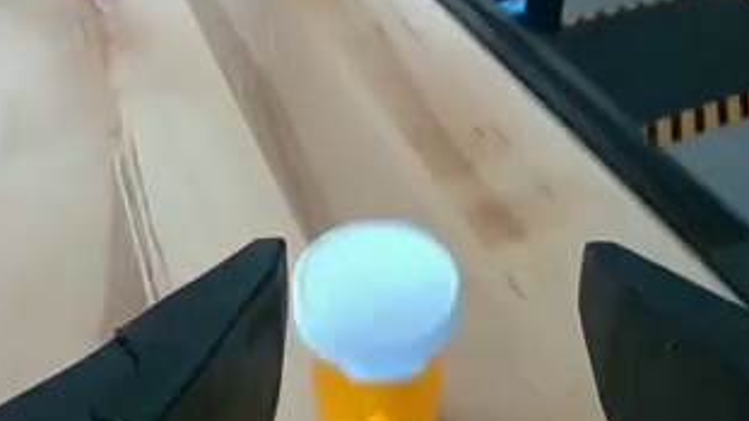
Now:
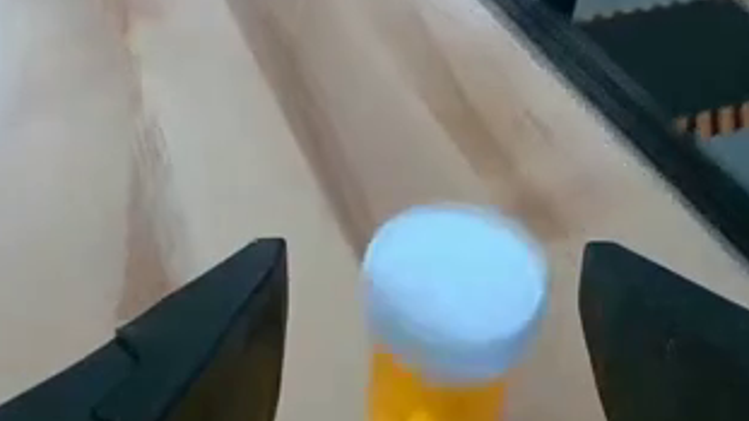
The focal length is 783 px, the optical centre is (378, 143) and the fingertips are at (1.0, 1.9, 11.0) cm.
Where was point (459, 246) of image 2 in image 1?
[383, 260]
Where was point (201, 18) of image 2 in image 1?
[177, 49]
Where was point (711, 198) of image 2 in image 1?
[666, 197]
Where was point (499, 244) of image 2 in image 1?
[421, 251]
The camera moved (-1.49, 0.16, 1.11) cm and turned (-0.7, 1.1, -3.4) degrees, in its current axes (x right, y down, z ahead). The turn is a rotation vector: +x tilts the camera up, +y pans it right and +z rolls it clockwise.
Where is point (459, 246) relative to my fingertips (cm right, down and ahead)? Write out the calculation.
In image 1: (383, 260)
Lens distortion: small
Without the rotation = (383, 260) rotated by (0.7, -1.1, 3.4) degrees = (361, 250)
Disparity in x = 361 − 459 = -98 px
Pixels from centre = 361 − 378 = -17 px
Depth = (focal length × move right − pixels from centre × move ahead) / disparity = (783 × (-1.49) − (-17) × 1.11) / (-98) = (-1166.67 − (-18.87)) / (-98) = -1147.8 / (-98) = 11.7 cm
Right of the camera = (x − centre x) × depth / focal length = (459 − 378) × 11.7 / 783 = 1.2 cm
Down from the camera = (y − centre y) × depth / focal length = (246 − 143) × 11.7 / 783 = 1.5 cm
From the fingertips = (right, down, depth) − fingertips = (1.2, 1.5, 11.7) − (1.0, 1.9, 11.0) = (0.2, -0.4, 0.7) cm
Between the fingers? maybe
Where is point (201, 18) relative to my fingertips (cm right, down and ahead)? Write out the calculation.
In image 1: (177, 49)
Lens distortion: small
Without the rotation = (177, 49) rotated by (0.7, -1.1, 3.4) degrees = (167, 26)
Disparity in x = 167 − 201 = -34 px
Pixels from centre = 167 − 378 = -211 px
Depth = (focal length × move right − pixels from centre × move ahead) / disparity = (783 × (-1.49) − (-211) × 1.11) / (-34) = (-1166.67 − (-234.21)) / (-34) = -932.46 / (-34) = 27.4 cm
Right of the camera = (x − centre x) × depth / focal length = (201 − 378) × 27.4 / 783 = -6.2 cm
Down from the camera = (y − centre y) × depth / focal length = (18 − 143) × 27.4 / 783 = -4.4 cm
From the fingertips = (right, down, depth) − fingertips = (-6.2, -4.4, 27.4) − (1.0, 1.9, 11.0) = (-7.2, -6.3, 16.4) cm
Between the fingers? no
